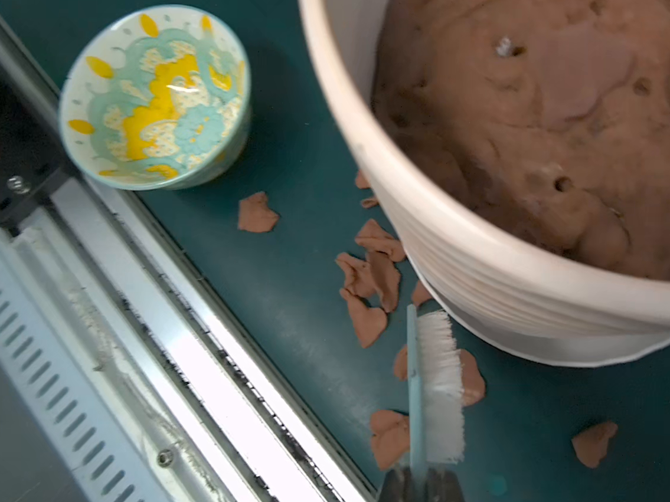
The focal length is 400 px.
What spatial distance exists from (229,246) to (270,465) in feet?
0.48

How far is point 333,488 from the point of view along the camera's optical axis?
25.0 cm

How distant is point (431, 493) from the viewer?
7.2 centimetres

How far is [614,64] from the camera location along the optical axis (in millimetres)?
142

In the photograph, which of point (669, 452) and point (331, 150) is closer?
point (669, 452)

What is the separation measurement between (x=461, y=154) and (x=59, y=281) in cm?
31.6

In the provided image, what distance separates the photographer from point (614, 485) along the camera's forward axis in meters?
0.20

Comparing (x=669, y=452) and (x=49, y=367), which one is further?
(x=49, y=367)

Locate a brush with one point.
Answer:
[436,377]

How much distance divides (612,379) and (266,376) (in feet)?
0.74

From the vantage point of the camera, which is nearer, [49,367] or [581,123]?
[581,123]

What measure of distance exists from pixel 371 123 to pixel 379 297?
0.19m

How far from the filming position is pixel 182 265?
0.32m

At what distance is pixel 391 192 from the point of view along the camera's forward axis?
0.09 m

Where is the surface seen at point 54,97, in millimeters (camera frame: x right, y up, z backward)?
(-227, 118, -387)

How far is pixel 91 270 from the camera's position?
337 millimetres

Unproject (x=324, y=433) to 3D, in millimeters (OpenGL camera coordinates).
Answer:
(-4, -112, -261)

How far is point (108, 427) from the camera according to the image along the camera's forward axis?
0.30 meters
